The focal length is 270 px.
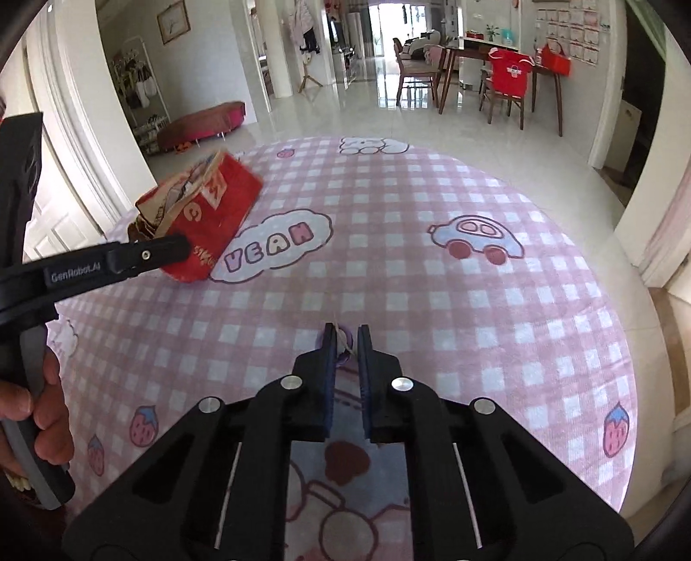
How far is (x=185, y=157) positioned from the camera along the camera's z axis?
7.774 ft

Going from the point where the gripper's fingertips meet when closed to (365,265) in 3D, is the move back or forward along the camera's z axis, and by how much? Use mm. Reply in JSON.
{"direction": "forward", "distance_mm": 33}

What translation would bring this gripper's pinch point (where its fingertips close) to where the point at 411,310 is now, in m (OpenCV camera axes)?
(0.033, -0.012, 0.009)

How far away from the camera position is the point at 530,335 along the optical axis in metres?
0.117

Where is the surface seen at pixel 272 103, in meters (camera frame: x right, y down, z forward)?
(-1.097, -2.351, 3.237)

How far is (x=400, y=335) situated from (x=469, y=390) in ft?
0.148

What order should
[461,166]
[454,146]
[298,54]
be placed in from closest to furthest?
[461,166] → [454,146] → [298,54]

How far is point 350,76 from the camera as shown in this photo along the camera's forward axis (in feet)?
12.253

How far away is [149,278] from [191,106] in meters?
3.424

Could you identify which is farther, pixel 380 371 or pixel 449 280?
pixel 449 280

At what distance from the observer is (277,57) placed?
2789 millimetres

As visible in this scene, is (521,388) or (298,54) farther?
(298,54)

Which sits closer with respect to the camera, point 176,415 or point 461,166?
point 176,415

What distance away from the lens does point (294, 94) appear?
3.384m

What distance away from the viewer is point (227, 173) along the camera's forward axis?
0.632 feet

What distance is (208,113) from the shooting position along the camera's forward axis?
2.274 m

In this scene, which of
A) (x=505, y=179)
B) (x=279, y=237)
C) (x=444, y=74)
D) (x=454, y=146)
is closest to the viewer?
(x=279, y=237)

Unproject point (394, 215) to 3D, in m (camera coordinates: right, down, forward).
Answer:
(0.034, -0.037, 0.190)

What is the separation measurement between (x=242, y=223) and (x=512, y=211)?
220 millimetres

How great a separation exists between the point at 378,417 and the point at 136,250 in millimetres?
137

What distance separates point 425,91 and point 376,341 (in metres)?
3.609

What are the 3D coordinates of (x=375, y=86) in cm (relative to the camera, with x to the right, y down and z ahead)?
(38.3, -252.3, 314.3)

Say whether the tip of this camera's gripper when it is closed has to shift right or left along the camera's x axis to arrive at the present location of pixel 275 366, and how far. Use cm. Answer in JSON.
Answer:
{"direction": "left", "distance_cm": 3.8}

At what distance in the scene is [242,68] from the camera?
6.982ft

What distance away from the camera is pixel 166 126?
2.381 meters

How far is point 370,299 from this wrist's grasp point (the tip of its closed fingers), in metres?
0.027

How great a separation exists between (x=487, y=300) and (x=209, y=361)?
16.1 centimetres
